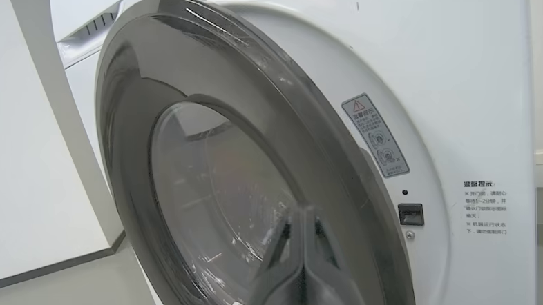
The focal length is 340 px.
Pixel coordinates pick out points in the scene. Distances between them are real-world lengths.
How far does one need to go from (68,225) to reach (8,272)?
37.9cm

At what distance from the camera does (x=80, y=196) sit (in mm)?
1673

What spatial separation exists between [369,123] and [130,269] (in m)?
1.48

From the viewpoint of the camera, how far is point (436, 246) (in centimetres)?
30.0

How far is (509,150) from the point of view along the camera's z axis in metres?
0.24

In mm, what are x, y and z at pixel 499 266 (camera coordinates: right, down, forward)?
(192, 97, 271)

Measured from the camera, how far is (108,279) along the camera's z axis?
1.45 meters

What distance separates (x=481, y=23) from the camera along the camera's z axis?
23.2 centimetres

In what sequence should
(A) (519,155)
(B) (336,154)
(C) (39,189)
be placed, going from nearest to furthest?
1. (B) (336,154)
2. (A) (519,155)
3. (C) (39,189)

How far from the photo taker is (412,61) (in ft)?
0.88

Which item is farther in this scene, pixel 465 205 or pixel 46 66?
pixel 46 66

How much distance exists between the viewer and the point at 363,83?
0.30 metres

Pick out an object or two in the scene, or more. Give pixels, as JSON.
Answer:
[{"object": "door glass", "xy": [229, 181]}]

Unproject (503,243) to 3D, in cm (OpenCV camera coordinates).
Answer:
(19.0, 7.5, 26.3)

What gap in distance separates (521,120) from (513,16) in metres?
0.07

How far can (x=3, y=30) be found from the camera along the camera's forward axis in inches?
54.81

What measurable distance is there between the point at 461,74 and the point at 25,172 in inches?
71.98

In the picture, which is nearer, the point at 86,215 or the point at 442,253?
the point at 442,253
